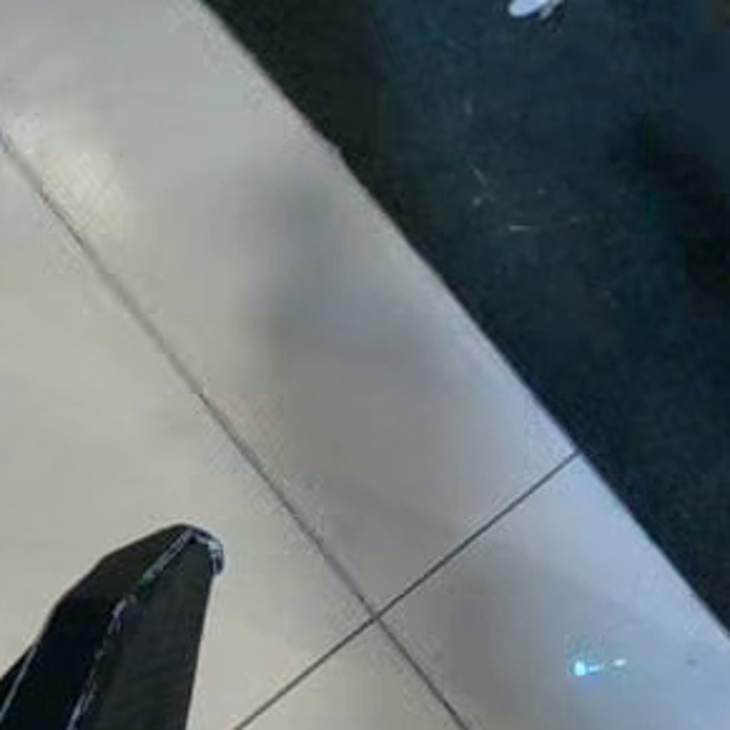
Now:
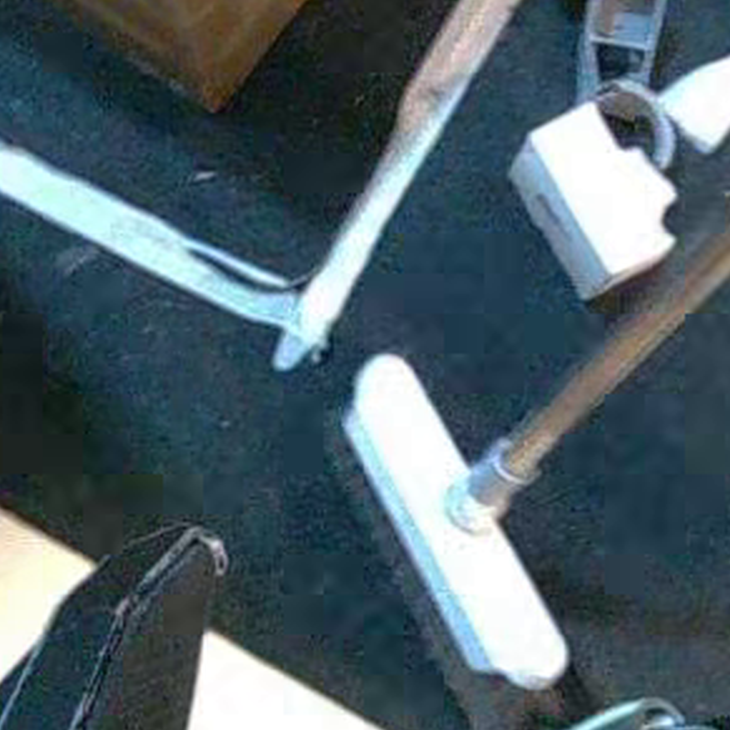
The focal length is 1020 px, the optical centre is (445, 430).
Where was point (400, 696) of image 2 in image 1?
[513, 319]
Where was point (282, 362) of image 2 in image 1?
[516, 9]
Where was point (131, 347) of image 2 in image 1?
out of view
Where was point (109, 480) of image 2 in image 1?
[337, 55]
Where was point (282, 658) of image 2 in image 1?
[424, 250]
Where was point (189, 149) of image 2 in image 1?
out of view
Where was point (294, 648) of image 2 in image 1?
[438, 245]
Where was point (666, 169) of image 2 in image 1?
out of view
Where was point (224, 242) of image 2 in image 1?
out of view
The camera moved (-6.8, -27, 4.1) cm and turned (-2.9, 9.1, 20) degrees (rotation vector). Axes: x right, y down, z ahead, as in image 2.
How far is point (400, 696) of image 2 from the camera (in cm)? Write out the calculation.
Match in image 1: (513, 319)
Lens distortion: small
Without the rotation = (513, 319) rotated by (2.9, -9.1, -20) degrees = (302, 278)
Disparity in y = 278 − 696 = -418 px
Pixels from centre = 278 − 430 = -152 px
Depth = (focal length × move down − pixels from centre × move ahead) ÷ disparity = (1020 × (-27) − (-152) × 4.1) ÷ (-418) = (-27540 − (-623.2)) ÷ (-418) = -26916.8 ÷ (-418) = 64.4 cm
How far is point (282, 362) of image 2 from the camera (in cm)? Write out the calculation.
Match in image 1: (516, 9)
Lens distortion: small
Without the rotation = (516, 9) rotated by (2.9, -9.1, -20) degrees = (193, -28)
Disparity in y = -28 − 362 = -390 px
Pixels from centre = -28 − 430 = -458 px
Depth = (focal length × move down − pixels from centre × move ahead) ÷ disparity = (1020 × (-27) − (-458) × 4.1) ÷ (-390) = (-27540 − (-1877.8)) ÷ (-390) = -25662.2 ÷ (-390) = 65.8 cm
